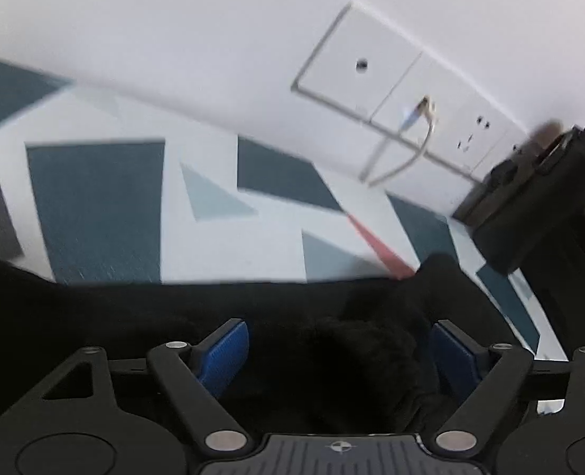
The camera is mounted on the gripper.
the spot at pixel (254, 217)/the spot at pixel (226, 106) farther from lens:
spot at pixel (226, 106)
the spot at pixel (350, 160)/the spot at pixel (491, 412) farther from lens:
spot at pixel (350, 160)
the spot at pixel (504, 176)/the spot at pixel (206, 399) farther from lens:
spot at pixel (504, 176)
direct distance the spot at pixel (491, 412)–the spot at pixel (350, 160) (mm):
372
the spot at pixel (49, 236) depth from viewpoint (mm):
187
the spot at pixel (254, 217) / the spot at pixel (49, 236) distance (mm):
150
